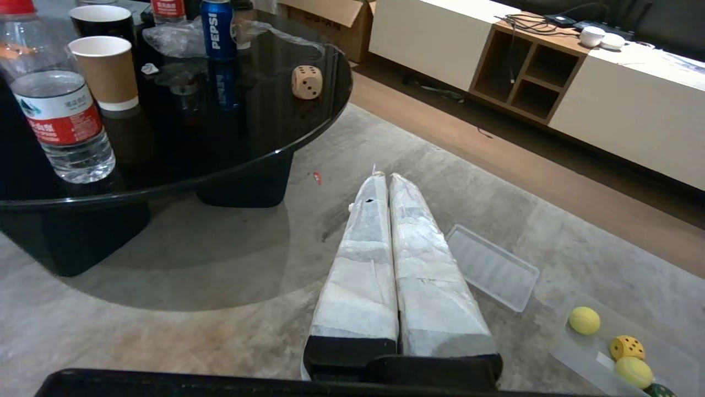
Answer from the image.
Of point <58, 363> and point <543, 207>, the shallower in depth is point <58, 363>.
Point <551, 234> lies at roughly 115.3 cm from the camera.
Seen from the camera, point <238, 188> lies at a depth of 99.4 cm.
